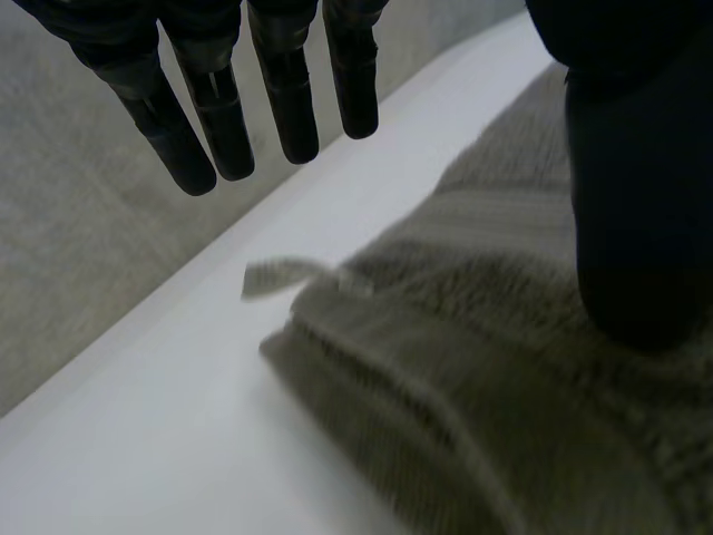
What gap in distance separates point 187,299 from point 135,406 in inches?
6.63

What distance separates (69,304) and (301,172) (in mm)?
362

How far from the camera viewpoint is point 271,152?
67.8cm

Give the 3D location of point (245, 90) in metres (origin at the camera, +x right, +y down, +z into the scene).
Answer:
(-0.167, -0.270, 0.650)

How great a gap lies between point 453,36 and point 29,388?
3.056ft

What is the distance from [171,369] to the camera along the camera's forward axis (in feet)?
1.152

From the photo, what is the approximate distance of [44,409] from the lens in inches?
17.83

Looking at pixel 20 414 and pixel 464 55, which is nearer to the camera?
pixel 20 414

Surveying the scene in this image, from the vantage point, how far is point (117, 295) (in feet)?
1.862

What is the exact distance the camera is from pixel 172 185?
600 mm

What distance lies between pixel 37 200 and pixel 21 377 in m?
0.211

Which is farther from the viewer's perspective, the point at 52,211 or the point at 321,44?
the point at 321,44

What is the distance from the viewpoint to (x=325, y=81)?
72.6 cm

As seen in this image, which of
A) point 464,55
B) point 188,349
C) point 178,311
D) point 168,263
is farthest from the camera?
point 464,55

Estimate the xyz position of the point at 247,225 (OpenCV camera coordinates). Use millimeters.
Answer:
(-149, -62, 595)

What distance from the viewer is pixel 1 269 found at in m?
0.498

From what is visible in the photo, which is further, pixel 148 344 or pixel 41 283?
pixel 41 283

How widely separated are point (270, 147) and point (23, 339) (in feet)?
1.346

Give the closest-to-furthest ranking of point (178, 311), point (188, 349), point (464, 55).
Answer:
point (188, 349), point (178, 311), point (464, 55)

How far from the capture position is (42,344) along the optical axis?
0.525 meters

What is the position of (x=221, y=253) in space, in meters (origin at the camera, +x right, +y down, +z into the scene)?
(-0.174, -0.023, 0.556)

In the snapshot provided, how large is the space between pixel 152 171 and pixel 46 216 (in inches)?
5.35

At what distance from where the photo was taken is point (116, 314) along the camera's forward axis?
0.567 metres
